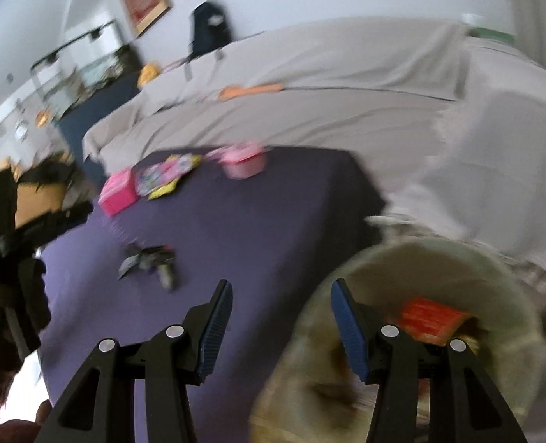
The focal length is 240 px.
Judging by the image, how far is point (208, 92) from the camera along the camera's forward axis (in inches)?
48.12

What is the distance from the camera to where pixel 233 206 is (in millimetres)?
311

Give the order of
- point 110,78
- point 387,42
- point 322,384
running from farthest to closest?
point 110,78 > point 387,42 > point 322,384

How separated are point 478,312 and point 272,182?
30.4 cm

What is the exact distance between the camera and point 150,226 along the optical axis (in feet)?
1.088

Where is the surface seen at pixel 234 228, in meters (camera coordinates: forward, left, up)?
(0.279, 0.045, -0.008)

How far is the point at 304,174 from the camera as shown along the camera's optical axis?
1.073ft

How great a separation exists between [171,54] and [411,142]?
1.927m

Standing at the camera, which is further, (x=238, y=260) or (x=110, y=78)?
(x=110, y=78)

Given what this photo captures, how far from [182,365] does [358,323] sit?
0.213 feet

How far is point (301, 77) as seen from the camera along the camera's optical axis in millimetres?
834

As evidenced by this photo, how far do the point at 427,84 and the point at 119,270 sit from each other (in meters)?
0.905

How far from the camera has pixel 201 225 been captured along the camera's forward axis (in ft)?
0.978

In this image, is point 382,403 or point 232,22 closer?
point 382,403

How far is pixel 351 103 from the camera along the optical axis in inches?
22.94

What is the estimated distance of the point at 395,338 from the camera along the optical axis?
0.223 feet

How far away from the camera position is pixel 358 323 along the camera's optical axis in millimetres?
81

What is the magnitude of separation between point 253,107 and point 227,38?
0.776 metres

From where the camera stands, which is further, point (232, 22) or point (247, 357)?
point (232, 22)

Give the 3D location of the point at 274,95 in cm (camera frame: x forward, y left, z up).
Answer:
(81.8, -0.3, 47.4)

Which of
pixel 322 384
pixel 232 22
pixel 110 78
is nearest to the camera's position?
pixel 322 384

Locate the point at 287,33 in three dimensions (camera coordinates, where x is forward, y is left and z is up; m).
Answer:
(0.755, -0.053, 0.764)

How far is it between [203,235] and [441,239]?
26.0cm
